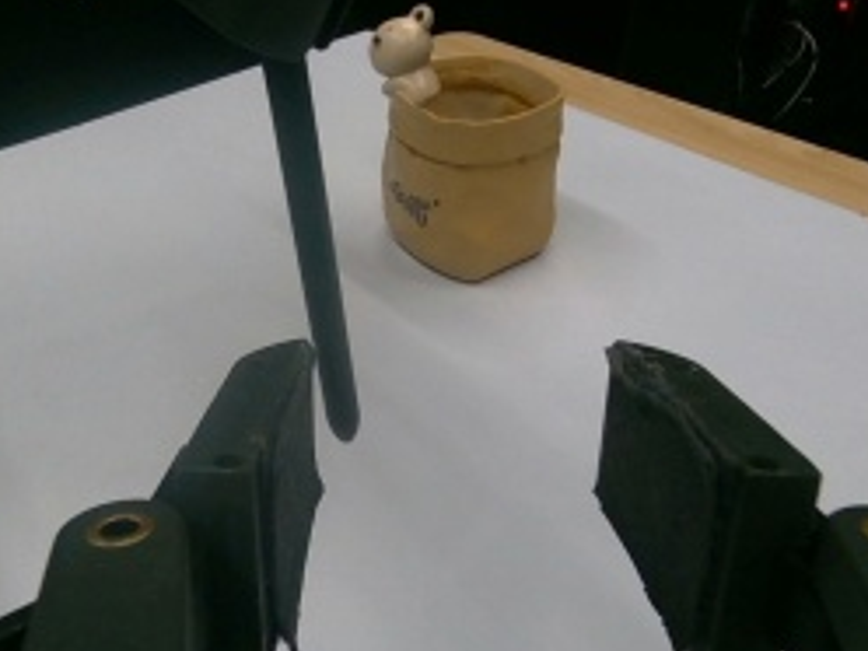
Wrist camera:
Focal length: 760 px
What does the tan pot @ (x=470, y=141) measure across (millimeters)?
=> About 75 mm, judging by the image.
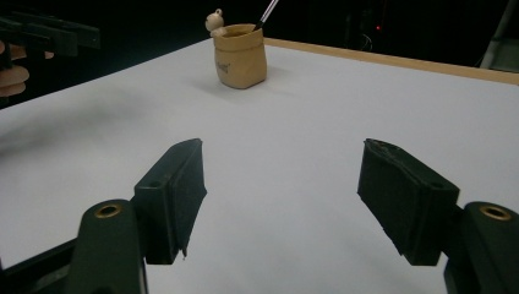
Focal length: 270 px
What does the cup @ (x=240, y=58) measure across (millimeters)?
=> About 72 mm, judging by the image.
